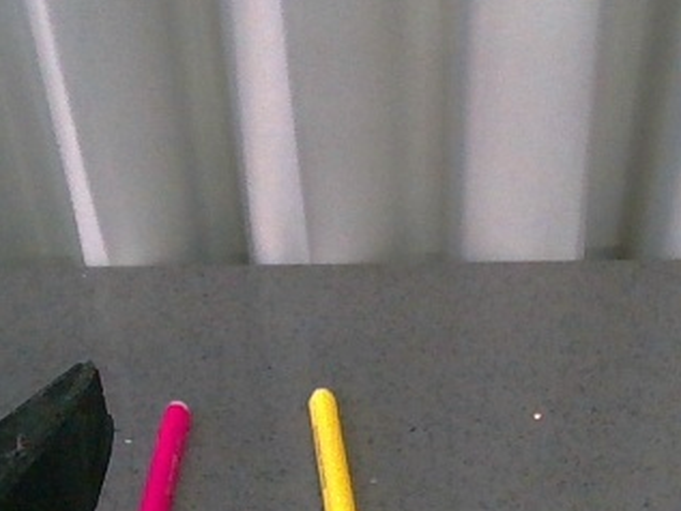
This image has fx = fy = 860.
Give the pixel coordinates of a yellow marker. (Use none if it's out of view.)

[334, 488]

Find the pink pen. Give the pixel, then the depth in centimeters. (Use none if it's out of view.)

[155, 505], 45.6 centimeters

distance camera pixel [426, 136]
[centimeters] Tell me briefly.

Roughly 64.0 centimeters from the viewpoint.

